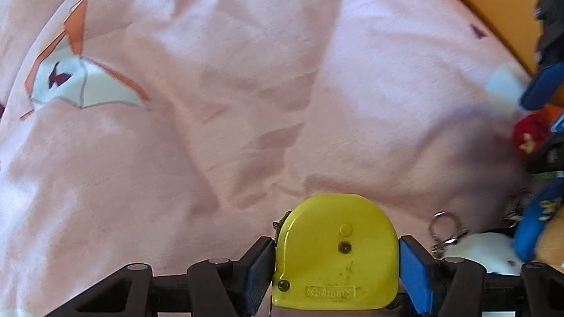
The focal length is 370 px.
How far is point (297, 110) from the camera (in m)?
0.241
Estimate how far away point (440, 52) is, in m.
0.242
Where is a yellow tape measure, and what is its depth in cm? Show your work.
Location: (335, 256)
Endpoints: (335, 193), (335, 310)
Apparent size = 310 - 193 = 117 px
True size ≈ 4.6 cm
Distance = focal length · true size / apparent size = 370 · 4.6 / 117 = 14.5 cm
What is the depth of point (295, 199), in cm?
22.0
